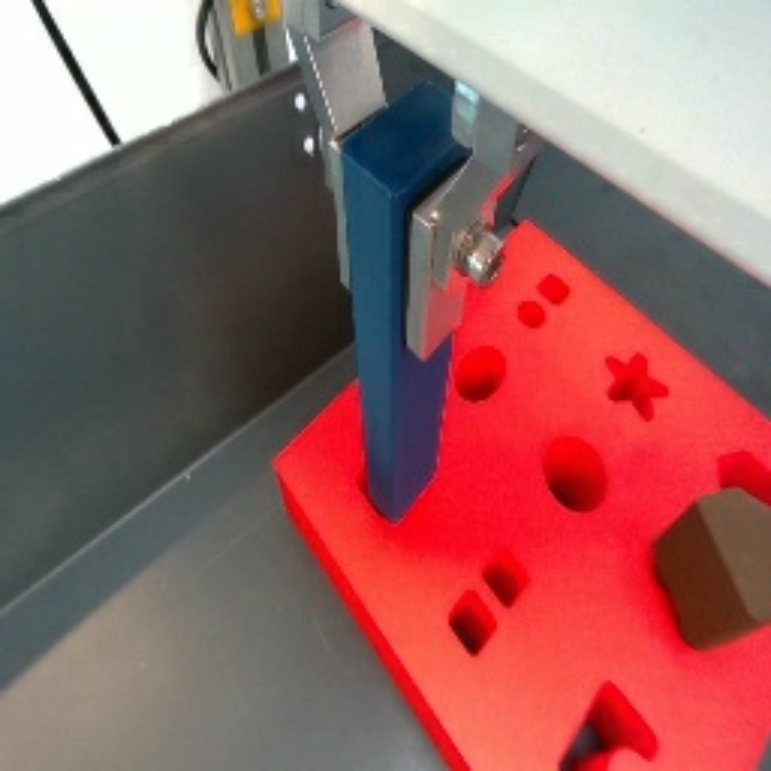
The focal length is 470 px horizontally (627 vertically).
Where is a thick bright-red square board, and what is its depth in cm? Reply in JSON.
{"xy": [519, 603], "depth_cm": 22.8}
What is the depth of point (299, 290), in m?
0.316
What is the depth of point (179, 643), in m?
0.266
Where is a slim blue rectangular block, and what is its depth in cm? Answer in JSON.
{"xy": [405, 152], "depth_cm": 11.7}
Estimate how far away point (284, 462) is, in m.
0.262
